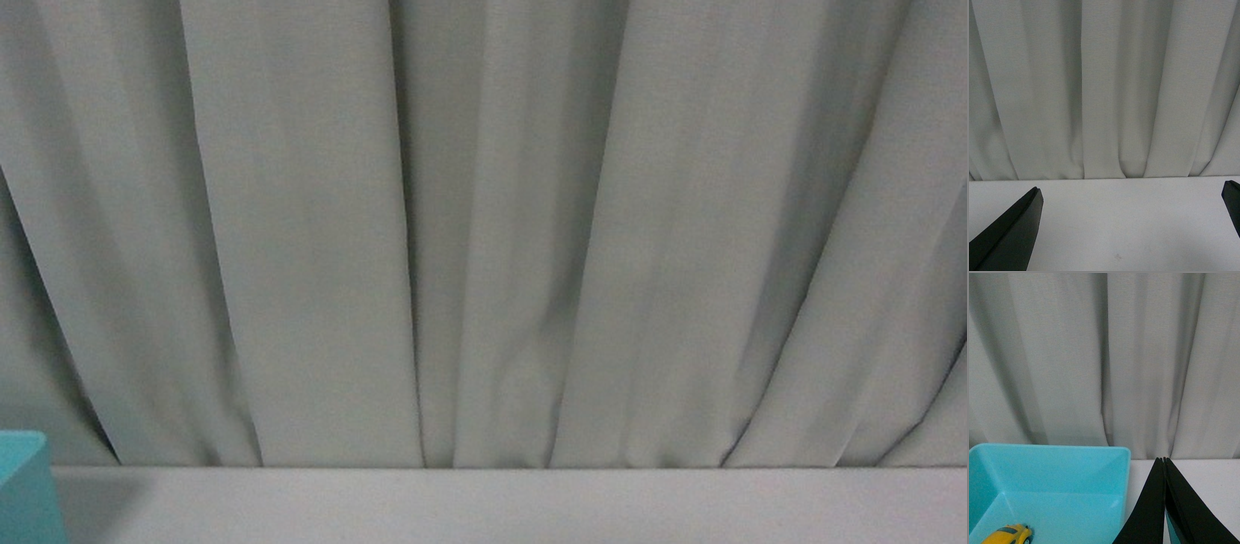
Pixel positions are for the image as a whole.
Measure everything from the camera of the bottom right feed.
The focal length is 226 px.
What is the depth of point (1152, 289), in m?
0.280
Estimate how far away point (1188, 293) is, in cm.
30.3
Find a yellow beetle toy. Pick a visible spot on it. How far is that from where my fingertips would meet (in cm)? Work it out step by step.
Where the fingertips would meet: pixel (1157, 459), depth ≈ 10.2 cm
Yellow beetle toy: pixel (1009, 535), depth ≈ 28.3 cm
Forward = object depth − fingertip depth = 28.3 − 10.2 = 18.1 cm
Right of the fingertips ≈ -17.2 cm
Down from the fingertips ≈ 13.6 cm
Distance = √(forward² + right² + down²) = √(18.1² + (-17.2)² + 13.6²) = 28.4 cm
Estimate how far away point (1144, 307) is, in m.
0.292
